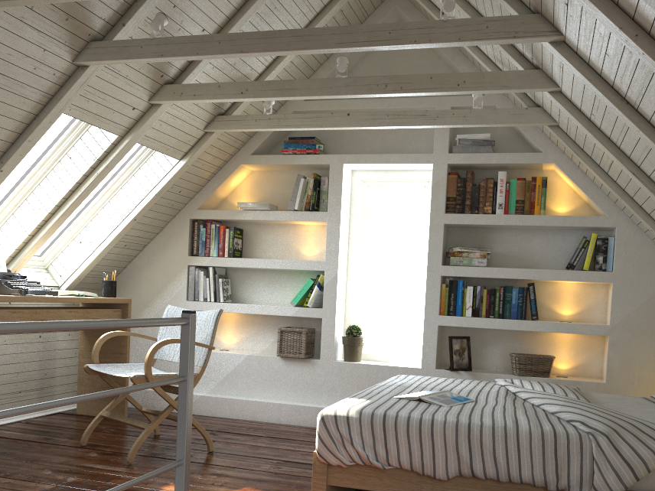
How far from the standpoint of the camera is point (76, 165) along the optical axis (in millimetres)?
3884

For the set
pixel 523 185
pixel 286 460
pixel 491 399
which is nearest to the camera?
pixel 491 399

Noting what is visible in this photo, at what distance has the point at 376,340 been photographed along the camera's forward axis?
4.78 m

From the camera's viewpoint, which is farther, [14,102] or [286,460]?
[286,460]

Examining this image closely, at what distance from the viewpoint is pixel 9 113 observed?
3172 mm

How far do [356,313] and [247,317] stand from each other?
81cm

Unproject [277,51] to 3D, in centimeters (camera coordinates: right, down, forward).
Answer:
(-20, -78, 288)

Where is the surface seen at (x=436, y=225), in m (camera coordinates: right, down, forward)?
(0.70, -0.12, 4.36)

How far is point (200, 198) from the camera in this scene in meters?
4.90

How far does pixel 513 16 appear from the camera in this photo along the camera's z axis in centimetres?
259

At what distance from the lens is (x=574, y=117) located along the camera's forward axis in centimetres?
312

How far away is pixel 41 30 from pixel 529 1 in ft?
6.40

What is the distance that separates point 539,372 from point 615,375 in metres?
0.45

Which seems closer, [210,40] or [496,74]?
[210,40]

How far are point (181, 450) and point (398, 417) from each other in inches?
34.7

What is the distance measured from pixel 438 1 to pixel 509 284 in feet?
5.77

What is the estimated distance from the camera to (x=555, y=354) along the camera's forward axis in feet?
13.9

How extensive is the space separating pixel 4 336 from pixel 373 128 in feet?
8.42

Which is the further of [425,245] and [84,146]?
[425,245]

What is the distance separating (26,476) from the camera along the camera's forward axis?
2.99m

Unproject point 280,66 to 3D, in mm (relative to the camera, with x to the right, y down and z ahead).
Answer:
(-283, -1077, 4288)

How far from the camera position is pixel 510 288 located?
4222 mm

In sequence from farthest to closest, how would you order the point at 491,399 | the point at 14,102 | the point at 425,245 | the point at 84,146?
1. the point at 425,245
2. the point at 84,146
3. the point at 14,102
4. the point at 491,399
